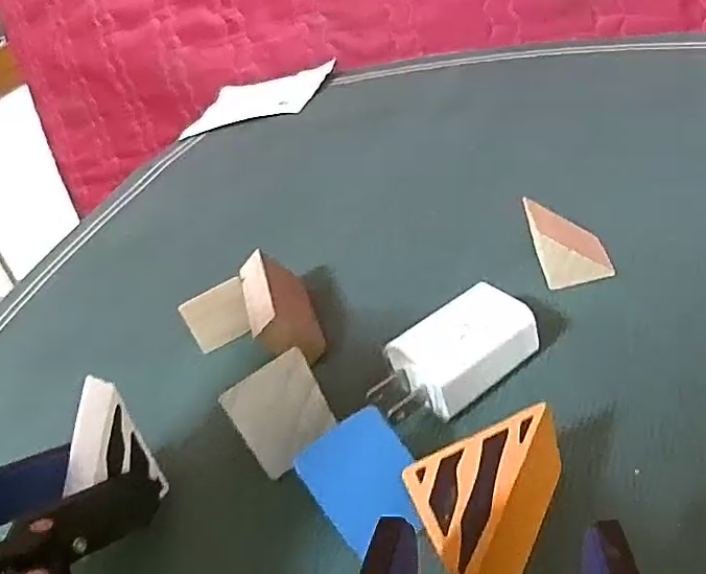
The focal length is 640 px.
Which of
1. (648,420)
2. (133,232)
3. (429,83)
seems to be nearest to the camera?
(648,420)

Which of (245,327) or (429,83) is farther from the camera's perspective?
(429,83)

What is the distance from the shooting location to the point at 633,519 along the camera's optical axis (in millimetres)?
152

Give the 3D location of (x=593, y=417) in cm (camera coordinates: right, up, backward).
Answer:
(7.4, -4.0, -18.6)

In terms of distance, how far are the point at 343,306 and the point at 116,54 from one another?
671 millimetres

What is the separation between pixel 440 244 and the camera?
300 mm

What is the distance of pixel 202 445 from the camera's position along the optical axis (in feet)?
0.789

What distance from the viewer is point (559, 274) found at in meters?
0.241

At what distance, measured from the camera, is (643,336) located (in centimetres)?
20.7

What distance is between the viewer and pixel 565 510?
0.163m

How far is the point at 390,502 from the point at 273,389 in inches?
2.00

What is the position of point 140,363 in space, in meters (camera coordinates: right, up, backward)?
(-0.107, -0.035, -0.308)

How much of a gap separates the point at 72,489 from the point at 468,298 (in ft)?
0.506

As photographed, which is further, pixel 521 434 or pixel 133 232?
pixel 133 232

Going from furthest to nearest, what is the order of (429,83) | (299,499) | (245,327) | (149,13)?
1. (149,13)
2. (429,83)
3. (245,327)
4. (299,499)

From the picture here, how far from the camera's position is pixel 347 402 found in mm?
232

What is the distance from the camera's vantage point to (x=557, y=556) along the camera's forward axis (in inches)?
5.99

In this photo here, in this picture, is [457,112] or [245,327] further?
[457,112]

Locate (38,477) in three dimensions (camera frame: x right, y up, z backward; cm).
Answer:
(-11.4, -6.1, -20.1)

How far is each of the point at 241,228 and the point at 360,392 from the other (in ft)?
0.625

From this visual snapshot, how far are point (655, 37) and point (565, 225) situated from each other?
33.7cm

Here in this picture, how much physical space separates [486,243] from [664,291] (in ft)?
0.291

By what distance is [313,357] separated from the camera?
252 millimetres
